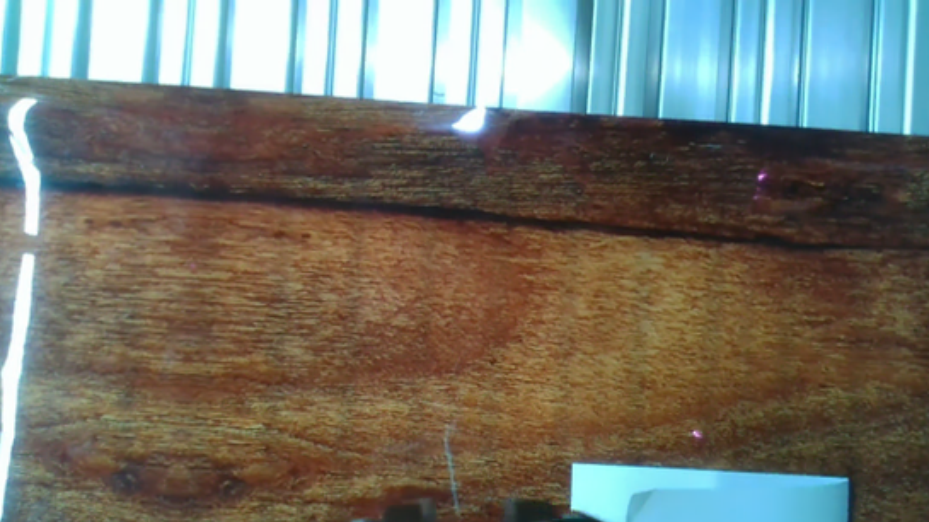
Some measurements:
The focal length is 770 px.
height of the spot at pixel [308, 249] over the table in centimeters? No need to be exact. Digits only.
0
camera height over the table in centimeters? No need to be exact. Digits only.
43
